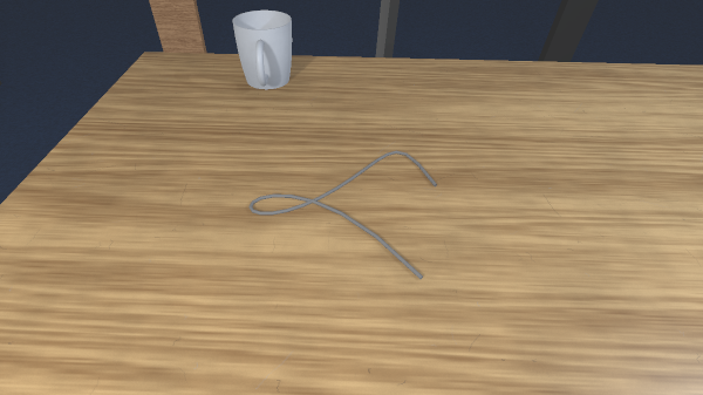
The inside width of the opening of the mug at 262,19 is 75 mm.
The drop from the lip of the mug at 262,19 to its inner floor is 80 mm.
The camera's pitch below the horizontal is 43 degrees.
